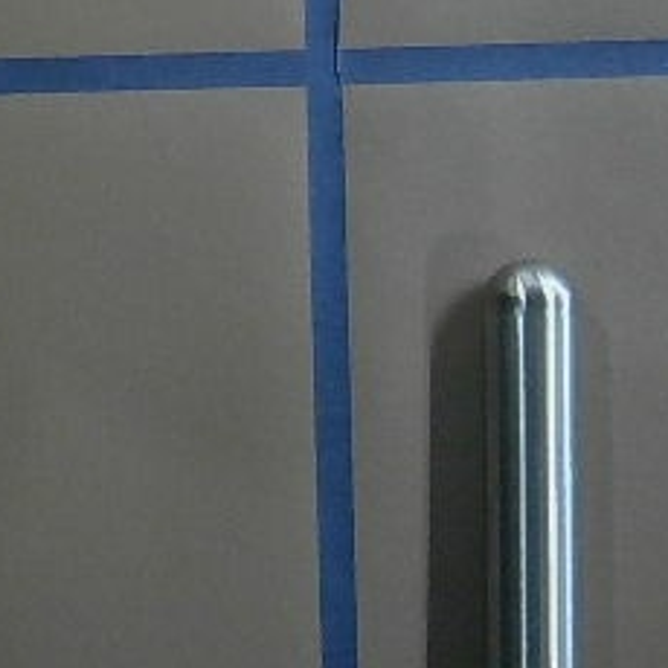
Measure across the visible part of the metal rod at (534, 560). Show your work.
Physical span: about 2.0 cm
Edges: (498, 561), (577, 560)
Span in pixels = sqrt((577 - 498)^2 + (561 - 560)^2) = 79 px
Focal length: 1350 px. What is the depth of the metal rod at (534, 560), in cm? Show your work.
Distance from the camera = focal length * physical span / span in pixels = 1350 * 2.0 / 79 = 34.2 cm
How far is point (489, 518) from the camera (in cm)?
35.7
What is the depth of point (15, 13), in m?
0.368
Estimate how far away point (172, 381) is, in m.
0.366
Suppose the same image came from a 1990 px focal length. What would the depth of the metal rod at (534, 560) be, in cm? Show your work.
Distance from the camera = focal length * physical span / span in pixels = 1990 * 2.0 / 79 = 50.4 cm
